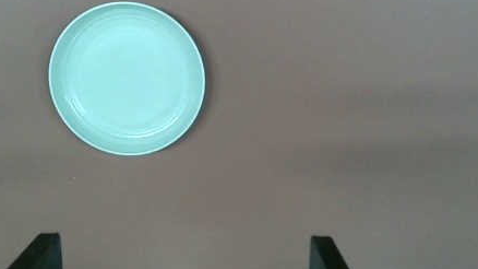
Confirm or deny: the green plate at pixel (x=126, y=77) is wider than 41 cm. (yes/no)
No
